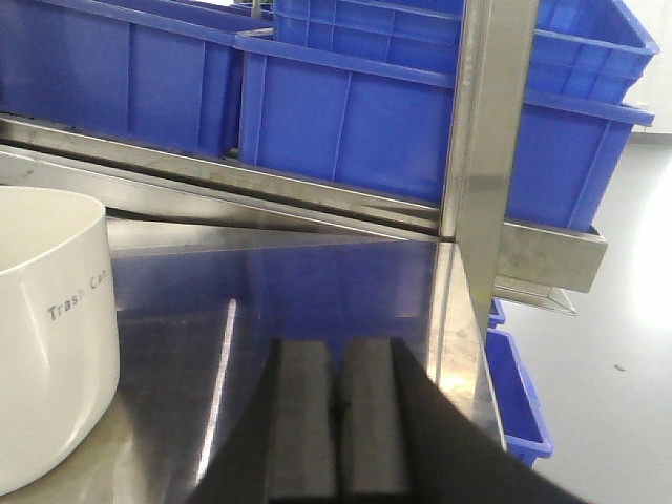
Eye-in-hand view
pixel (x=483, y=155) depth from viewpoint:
544 mm.
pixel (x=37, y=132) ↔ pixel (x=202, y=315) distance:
379 mm.
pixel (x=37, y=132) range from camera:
630 mm.
